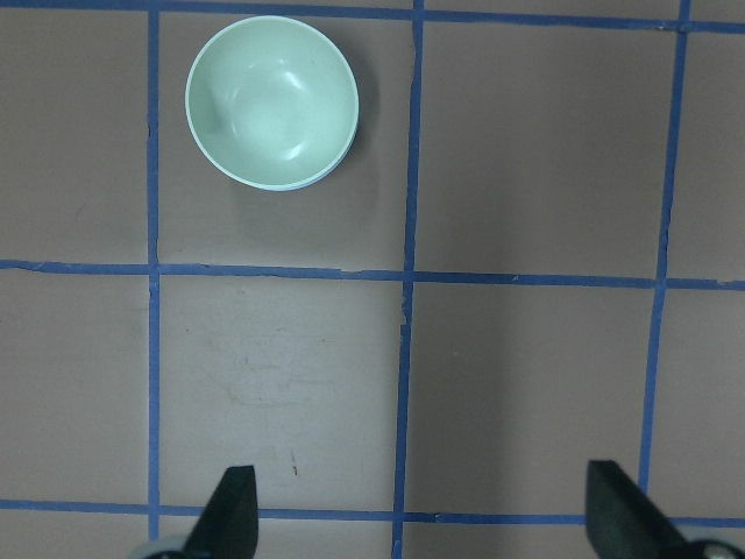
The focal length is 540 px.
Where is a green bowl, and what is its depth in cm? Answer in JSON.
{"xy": [272, 101], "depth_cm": 48.9}
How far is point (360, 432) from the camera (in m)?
0.53
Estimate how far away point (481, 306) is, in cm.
51.6
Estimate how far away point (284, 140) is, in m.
0.49
